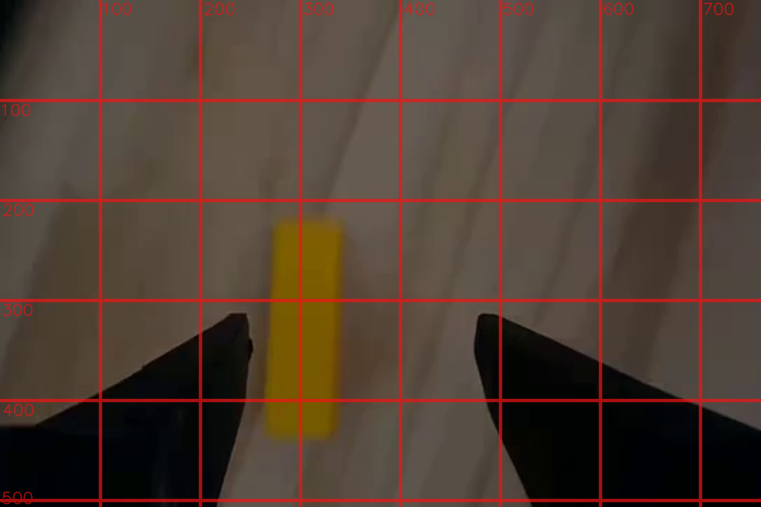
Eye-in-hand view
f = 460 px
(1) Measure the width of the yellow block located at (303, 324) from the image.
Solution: 0.025 meters
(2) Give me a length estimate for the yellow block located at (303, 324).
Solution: 0.076 meters
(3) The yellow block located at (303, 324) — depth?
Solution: 0.157 meters
